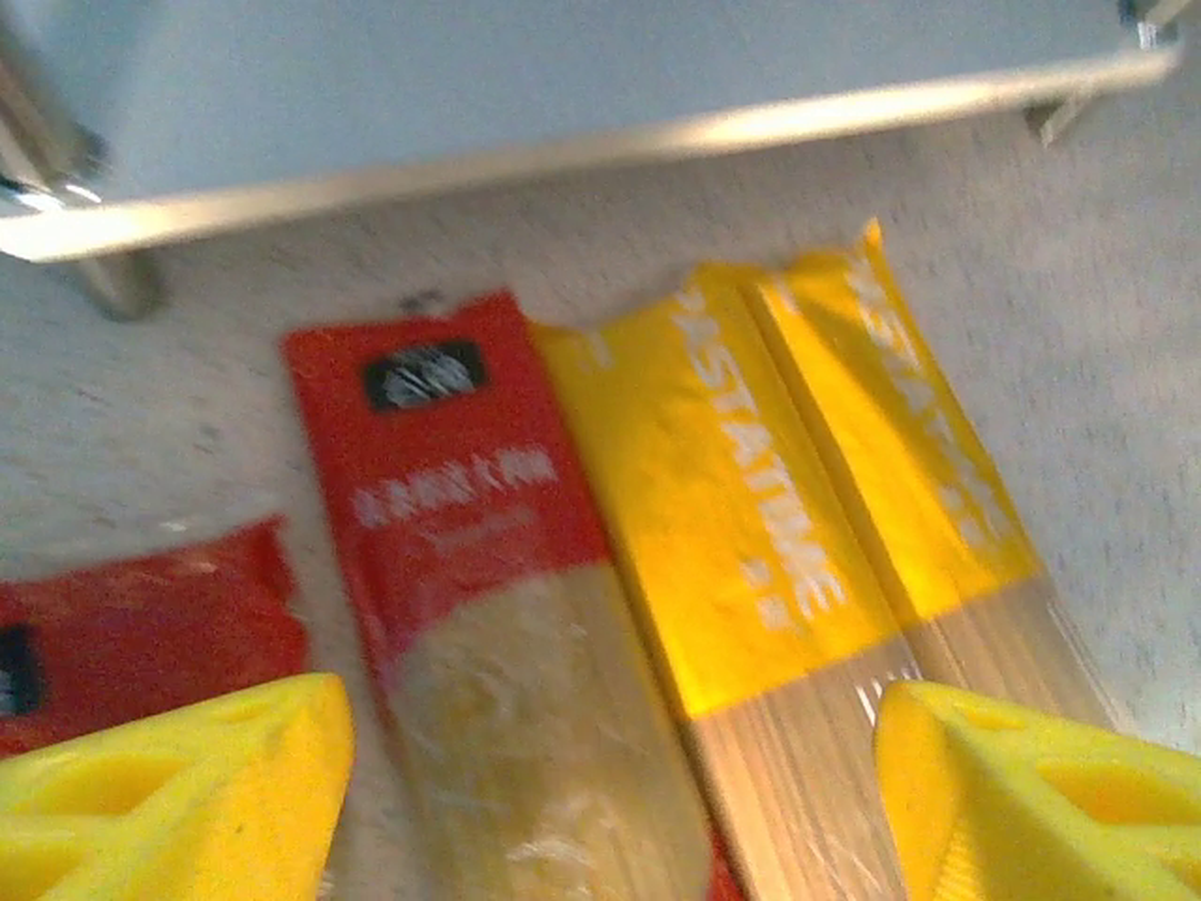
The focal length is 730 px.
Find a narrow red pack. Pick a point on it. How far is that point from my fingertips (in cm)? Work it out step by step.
Where the fingertips would meet: pixel (610, 717), depth ≈ 9.3 cm
Narrow red pack: pixel (470, 620), depth ≈ 21.2 cm
Ahead = object depth - fingertip depth = 21.2 - 9.3 = 11.9 cm
Right of the fingertips ≈ -3.9 cm
Down from the fingertips ≈ 1.5 cm
Distance = √(ahead² + right² + down²) = √(11.9² + (-3.9)² + 1.5²) = 12.6 cm
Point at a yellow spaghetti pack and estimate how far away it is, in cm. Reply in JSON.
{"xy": [723, 547], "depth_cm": 23.8}
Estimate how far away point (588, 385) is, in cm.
26.0
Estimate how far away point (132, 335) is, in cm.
25.2
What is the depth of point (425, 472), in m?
0.225
